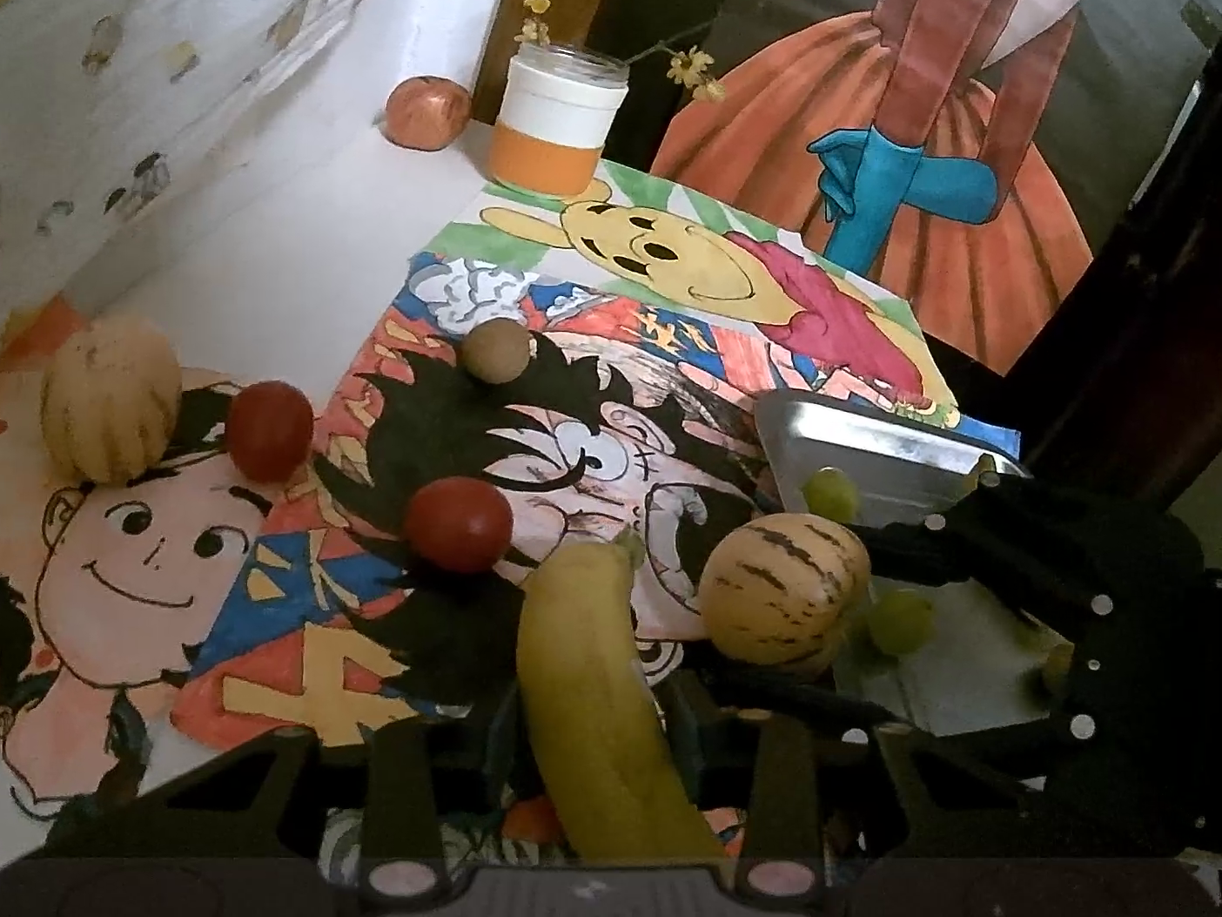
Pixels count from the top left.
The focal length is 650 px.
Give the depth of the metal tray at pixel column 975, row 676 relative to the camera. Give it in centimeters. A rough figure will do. About 24 centimeters from the camera.
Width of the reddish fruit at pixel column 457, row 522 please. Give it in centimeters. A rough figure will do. Around 3 centimeters across.
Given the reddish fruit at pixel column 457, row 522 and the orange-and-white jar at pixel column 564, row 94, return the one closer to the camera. The reddish fruit is in front.
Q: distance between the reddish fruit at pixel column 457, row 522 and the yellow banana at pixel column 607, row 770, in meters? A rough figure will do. About 0.08 meters.
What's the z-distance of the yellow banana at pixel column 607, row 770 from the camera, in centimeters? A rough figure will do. 14 centimeters, roughly.
